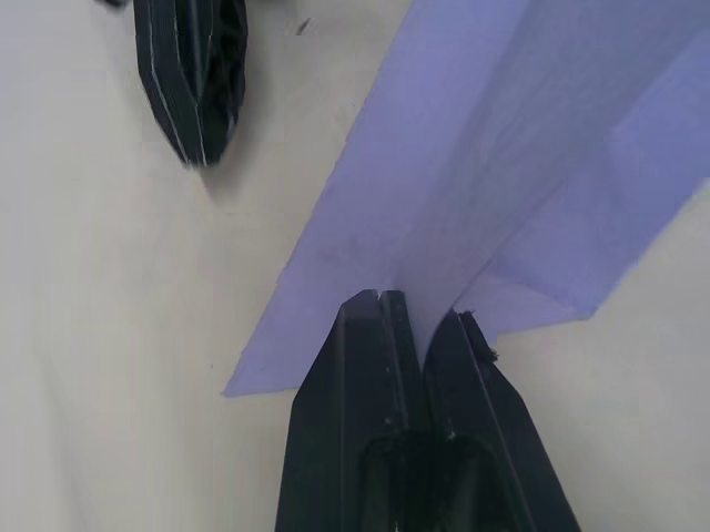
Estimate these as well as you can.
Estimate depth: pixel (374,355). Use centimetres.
6.5 centimetres
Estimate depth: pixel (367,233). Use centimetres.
11.4 centimetres
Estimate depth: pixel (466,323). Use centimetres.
7.5 centimetres
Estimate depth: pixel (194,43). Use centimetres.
13.1 centimetres
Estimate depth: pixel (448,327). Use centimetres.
7.3 centimetres
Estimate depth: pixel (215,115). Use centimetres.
13.7 centimetres
